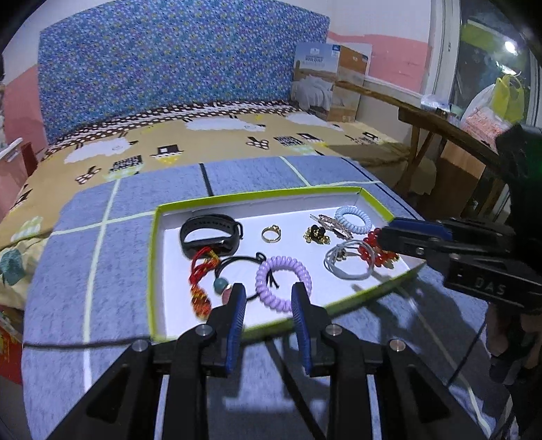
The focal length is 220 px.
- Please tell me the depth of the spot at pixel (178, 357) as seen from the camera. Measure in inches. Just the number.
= 2.2
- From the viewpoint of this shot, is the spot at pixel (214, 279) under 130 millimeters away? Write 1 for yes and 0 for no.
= 0
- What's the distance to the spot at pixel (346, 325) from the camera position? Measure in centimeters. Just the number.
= 16.2
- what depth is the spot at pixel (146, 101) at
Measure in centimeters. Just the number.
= 96.1
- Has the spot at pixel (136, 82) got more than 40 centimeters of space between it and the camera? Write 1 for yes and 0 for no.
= 1
